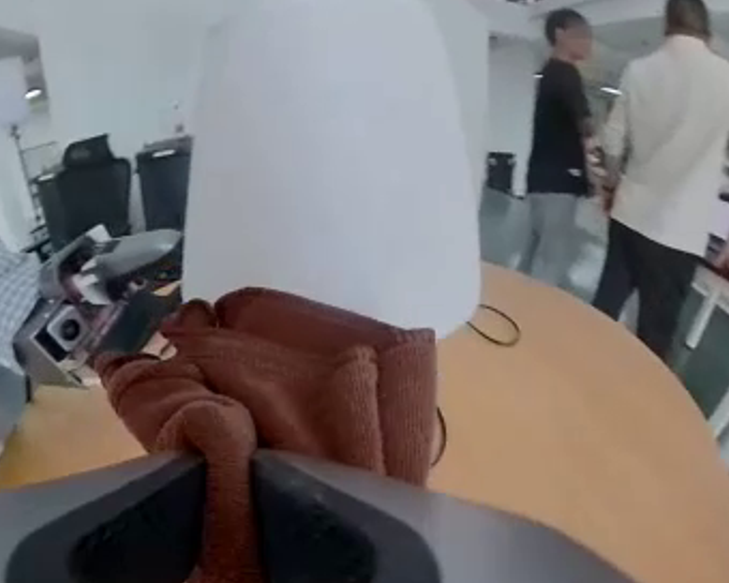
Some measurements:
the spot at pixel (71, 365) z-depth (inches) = 7.1
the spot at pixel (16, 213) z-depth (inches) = 52.7
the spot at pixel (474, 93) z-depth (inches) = 107.7
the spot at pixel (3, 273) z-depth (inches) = 6.4
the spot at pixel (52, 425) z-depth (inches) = 10.0
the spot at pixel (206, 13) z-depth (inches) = 66.1
